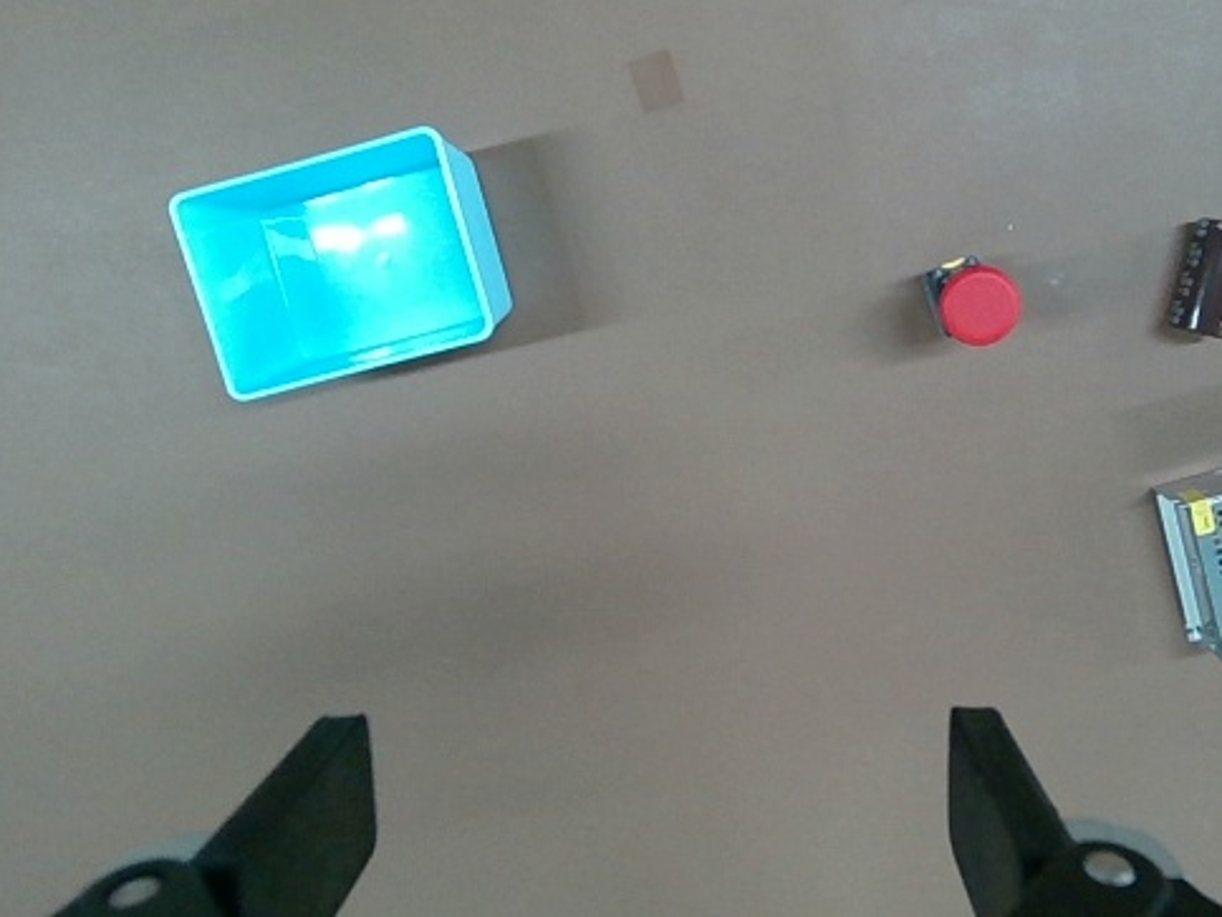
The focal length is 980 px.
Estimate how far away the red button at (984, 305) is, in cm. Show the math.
Physical span ≈ 3.8 cm
Opposite edges: (940, 305), (1021, 305)
Span in pixels = 1021 - 940 = 81 px
Distance = focal length × physical span / span in pixels = 980 × 3.8 / 81 = 46.0 cm
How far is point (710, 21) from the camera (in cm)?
53.1
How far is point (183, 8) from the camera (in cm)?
54.1
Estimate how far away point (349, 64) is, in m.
0.542
